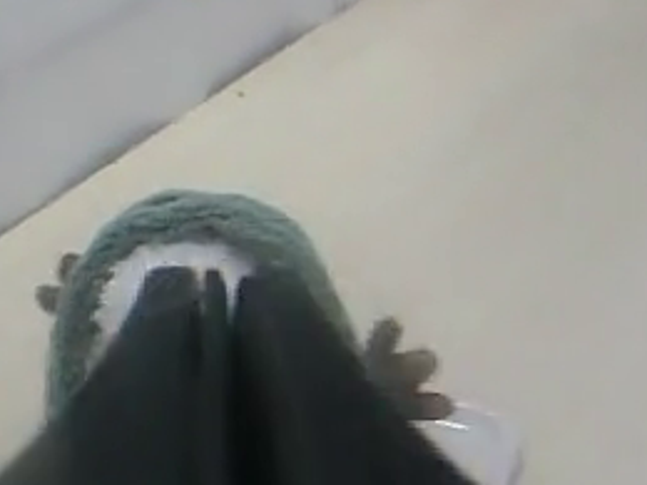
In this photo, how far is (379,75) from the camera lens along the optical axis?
108.8cm

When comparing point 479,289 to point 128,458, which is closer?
point 128,458

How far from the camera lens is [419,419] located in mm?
594

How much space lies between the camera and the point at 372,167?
96.0cm

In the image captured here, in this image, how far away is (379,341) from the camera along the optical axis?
22.94 inches

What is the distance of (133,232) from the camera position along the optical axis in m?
0.573

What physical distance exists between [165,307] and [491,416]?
636 millimetres

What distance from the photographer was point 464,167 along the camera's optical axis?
0.946 meters

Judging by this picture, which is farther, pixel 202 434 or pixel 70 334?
pixel 70 334

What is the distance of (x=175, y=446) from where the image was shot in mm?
84

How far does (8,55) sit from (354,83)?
31.8 centimetres

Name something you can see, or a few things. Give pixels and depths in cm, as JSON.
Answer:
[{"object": "scarf", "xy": [172, 220], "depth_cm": 56.7}]

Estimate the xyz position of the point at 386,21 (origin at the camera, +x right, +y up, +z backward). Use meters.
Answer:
(0.062, 0.214, -1.178)

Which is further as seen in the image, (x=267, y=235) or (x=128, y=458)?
(x=267, y=235)

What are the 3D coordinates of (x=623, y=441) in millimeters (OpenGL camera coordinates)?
(162, -106, -703)

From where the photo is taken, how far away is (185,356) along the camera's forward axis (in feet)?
0.316

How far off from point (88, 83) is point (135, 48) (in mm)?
57

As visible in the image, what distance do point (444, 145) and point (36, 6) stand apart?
33.8cm
